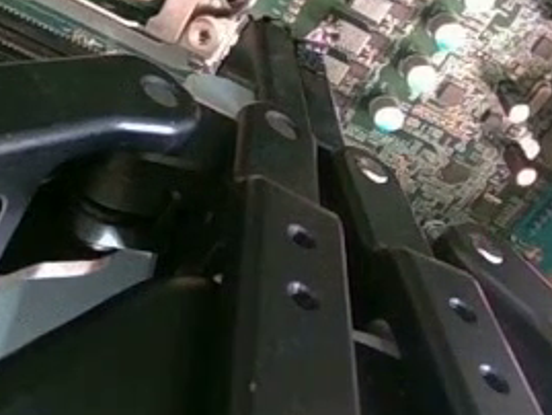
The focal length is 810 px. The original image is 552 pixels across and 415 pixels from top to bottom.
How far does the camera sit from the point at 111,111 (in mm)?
101

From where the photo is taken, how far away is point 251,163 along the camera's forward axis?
106mm

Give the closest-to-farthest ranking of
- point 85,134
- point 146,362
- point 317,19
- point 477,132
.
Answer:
point 146,362 → point 85,134 → point 317,19 → point 477,132

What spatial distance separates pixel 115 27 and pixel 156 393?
0.521 feet

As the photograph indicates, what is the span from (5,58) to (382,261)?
0.16 meters

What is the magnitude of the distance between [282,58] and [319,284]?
0.213 feet

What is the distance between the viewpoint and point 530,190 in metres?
0.25

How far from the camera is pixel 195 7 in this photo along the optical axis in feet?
0.69

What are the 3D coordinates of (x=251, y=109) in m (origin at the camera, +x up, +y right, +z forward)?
(0.015, -0.004, 0.120)

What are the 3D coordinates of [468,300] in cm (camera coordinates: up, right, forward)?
(-1.1, 2.2, 9.8)

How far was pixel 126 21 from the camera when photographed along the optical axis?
0.696 feet

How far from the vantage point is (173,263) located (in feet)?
0.36

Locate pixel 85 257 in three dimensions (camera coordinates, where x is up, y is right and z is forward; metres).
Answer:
(-0.007, -0.025, 0.106)

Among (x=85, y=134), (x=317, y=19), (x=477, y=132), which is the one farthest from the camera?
(x=477, y=132)

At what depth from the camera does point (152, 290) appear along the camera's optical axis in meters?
0.09

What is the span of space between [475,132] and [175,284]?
17.0cm

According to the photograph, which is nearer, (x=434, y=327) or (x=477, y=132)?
(x=434, y=327)

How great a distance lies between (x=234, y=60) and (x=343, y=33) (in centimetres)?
7.4

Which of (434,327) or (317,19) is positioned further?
(317,19)

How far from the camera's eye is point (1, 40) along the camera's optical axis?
216 mm

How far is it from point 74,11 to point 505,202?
141mm

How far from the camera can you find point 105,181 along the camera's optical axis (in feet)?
0.34
